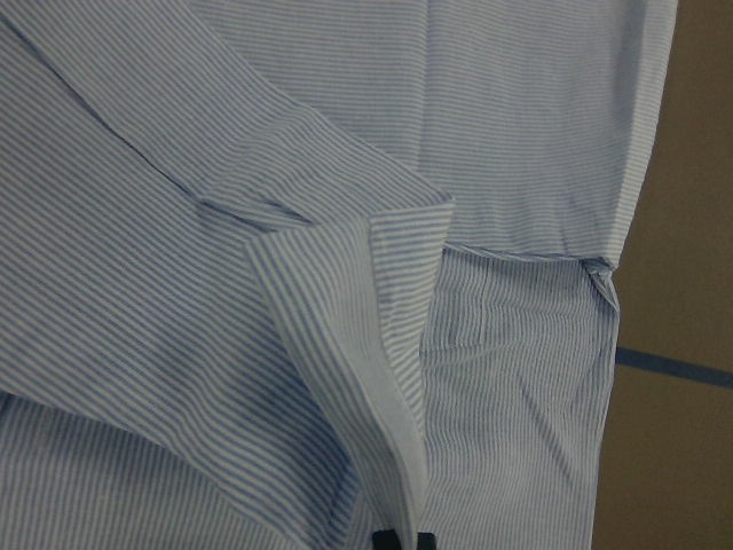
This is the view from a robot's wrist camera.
[INFO] the point at (375, 87)–the point at (407, 116) distance (inches): 0.8
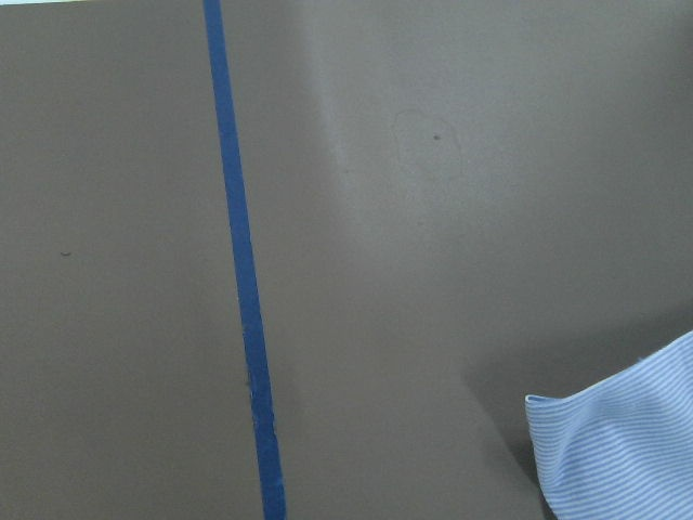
[INFO] the point at (136, 117)–the point at (75, 417) distance (inches): 6.3
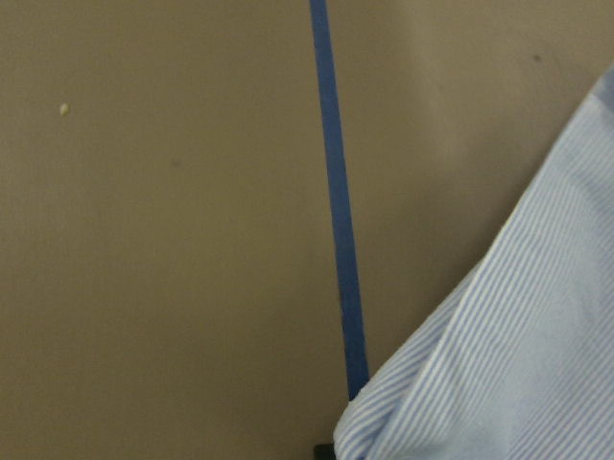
[INFO] the point at (560, 86)–the point at (578, 32) distance (inches): 1.6
